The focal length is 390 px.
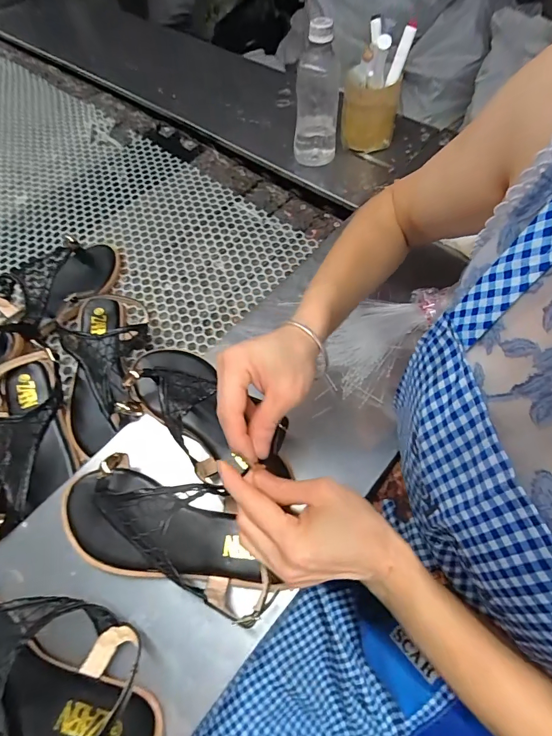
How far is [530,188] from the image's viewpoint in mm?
216

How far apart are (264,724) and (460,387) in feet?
1.441

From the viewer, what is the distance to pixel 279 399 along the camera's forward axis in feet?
0.946

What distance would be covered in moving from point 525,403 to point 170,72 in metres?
0.916

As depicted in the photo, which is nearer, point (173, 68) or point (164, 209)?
point (164, 209)

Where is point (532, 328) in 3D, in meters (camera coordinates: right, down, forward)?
(0.133, -0.020, 0.199)

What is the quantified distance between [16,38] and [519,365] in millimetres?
1238

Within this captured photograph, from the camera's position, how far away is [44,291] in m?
0.489

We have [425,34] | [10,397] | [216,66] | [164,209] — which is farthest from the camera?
[425,34]

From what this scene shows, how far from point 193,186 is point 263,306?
0.295 meters

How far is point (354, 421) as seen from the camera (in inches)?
17.53

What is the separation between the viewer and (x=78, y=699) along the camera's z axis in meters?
0.289

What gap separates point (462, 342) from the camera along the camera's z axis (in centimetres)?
23.3

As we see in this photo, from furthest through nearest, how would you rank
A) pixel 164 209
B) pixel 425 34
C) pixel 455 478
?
pixel 425 34 → pixel 164 209 → pixel 455 478

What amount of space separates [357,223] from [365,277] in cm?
6.1

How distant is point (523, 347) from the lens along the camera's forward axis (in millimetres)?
202

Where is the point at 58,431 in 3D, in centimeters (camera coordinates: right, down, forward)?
(-25.1, 7.3, 44.6)

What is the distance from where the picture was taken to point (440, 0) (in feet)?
4.808

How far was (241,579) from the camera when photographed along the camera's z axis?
0.334 metres

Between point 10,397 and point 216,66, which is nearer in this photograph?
point 10,397

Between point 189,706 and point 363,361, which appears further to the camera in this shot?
point 363,361

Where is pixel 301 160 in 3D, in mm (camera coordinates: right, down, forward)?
(41, -339, 630)

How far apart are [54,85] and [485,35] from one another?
5.430 ft
